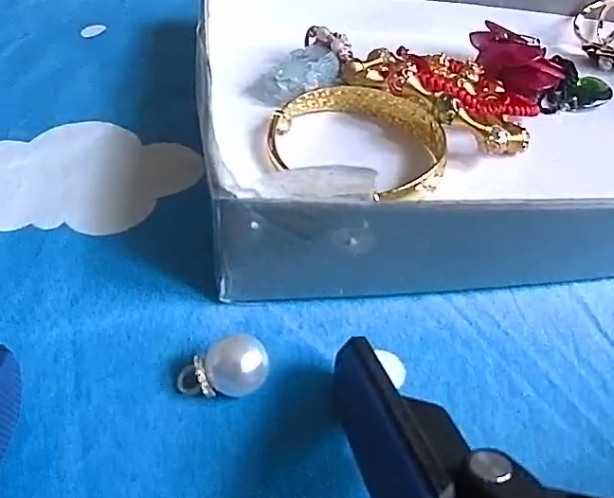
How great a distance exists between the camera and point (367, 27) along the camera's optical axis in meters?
0.255

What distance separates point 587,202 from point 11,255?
0.153m

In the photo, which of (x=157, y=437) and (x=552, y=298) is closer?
(x=157, y=437)

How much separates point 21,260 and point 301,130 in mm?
102

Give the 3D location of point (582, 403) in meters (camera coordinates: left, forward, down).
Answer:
(-0.070, 0.131, 0.038)

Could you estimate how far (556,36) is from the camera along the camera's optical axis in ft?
0.923

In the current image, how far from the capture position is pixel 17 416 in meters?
0.109

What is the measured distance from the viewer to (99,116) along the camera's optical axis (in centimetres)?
19.9

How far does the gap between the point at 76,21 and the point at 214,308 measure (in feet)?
0.658

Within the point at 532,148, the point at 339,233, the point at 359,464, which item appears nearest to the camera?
the point at 359,464

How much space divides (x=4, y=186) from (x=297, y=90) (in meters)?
0.107

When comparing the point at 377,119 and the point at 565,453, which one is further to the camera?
the point at 377,119

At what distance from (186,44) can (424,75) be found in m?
0.109

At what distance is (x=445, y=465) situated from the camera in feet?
0.275

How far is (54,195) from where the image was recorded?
16.6cm

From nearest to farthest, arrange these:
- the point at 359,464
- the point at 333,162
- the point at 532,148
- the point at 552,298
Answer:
the point at 359,464 → the point at 552,298 → the point at 333,162 → the point at 532,148

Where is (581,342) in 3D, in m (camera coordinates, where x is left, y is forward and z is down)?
(-0.075, 0.145, 0.025)

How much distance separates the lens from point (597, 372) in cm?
13.8

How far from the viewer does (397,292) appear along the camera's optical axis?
0.488ft

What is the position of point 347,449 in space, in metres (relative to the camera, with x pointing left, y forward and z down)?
(-0.010, 0.118, 0.042)

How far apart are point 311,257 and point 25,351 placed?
2.78 inches

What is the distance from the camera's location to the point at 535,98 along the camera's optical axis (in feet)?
0.753

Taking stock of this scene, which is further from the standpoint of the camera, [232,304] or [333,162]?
[333,162]
